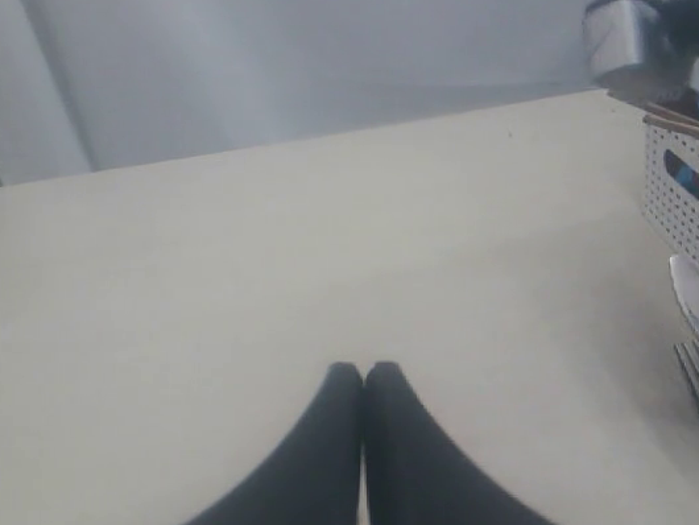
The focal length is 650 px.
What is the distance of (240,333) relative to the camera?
0.430m

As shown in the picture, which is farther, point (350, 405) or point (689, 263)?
point (689, 263)

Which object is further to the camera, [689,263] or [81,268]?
[81,268]

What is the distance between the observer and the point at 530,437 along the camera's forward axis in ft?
1.082

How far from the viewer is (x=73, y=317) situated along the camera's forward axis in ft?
1.557

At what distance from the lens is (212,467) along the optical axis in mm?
345

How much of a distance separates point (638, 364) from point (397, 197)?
251 mm

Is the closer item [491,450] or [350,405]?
[350,405]

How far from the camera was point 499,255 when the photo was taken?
459 millimetres

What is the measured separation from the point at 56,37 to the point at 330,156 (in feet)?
1.079

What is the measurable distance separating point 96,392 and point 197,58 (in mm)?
448

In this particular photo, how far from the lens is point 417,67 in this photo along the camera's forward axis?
2.520 ft

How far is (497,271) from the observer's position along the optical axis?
44.5 cm

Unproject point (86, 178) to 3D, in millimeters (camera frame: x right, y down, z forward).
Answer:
(-264, -84, 664)

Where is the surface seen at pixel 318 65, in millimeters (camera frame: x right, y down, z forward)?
(-36, -230, 755)

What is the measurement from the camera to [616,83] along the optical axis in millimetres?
252

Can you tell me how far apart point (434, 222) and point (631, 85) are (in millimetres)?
262

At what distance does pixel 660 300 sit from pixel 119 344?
0.349 meters

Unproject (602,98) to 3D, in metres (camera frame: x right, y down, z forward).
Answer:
(0.260, -0.169, 0.662)

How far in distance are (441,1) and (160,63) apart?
32.3cm

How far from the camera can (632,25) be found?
0.239 m

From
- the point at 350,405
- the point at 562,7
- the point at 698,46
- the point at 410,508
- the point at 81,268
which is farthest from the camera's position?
the point at 562,7

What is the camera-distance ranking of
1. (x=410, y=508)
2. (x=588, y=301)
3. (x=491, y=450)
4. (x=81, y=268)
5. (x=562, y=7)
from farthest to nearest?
1. (x=562, y=7)
2. (x=81, y=268)
3. (x=588, y=301)
4. (x=491, y=450)
5. (x=410, y=508)
